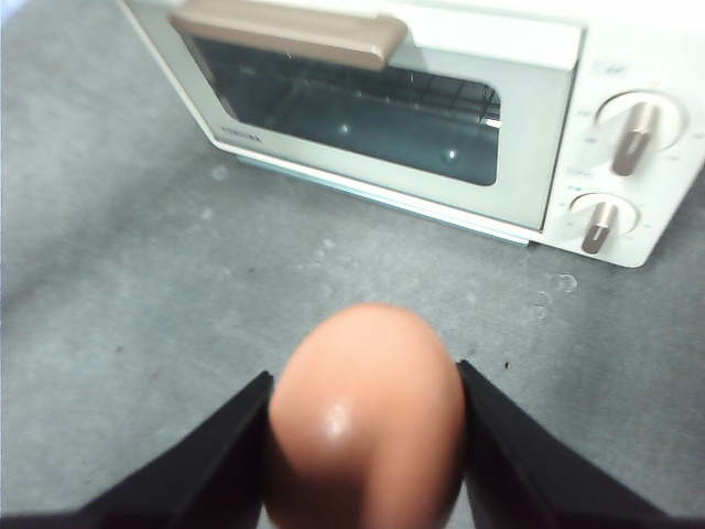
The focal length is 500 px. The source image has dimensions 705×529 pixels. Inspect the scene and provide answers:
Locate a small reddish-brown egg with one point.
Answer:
[367, 414]

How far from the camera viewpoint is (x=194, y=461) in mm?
80

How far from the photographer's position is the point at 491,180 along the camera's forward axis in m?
0.322

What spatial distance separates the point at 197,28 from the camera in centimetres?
28.0

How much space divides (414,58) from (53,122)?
1.591 ft

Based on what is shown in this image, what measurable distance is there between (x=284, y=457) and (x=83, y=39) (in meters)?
0.715

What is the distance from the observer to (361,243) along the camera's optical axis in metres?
0.409

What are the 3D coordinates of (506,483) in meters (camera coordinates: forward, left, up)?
(0.081, -0.023, -0.036)

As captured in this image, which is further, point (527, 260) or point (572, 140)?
point (527, 260)

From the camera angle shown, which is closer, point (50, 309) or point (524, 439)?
point (524, 439)

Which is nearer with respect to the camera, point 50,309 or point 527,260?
point 527,260

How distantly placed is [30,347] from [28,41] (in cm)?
46.5

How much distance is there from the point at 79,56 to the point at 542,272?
0.602m

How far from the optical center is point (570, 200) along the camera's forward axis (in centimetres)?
29.5

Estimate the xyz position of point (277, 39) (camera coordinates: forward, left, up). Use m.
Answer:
(0.256, 0.043, 0.115)

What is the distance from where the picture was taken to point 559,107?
0.243m

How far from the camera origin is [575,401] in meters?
0.320

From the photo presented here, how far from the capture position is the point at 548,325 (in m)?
0.347
